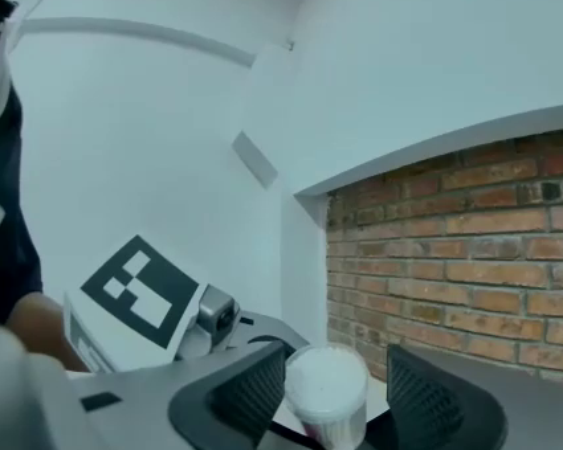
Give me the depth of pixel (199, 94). 32.4 in.
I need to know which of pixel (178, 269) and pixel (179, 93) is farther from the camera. Pixel (179, 93).
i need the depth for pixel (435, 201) 16.3 in.
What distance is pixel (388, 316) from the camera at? 19.4 in.
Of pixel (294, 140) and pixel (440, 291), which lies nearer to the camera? Pixel (440, 291).
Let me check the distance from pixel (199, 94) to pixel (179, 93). 3.3 in.
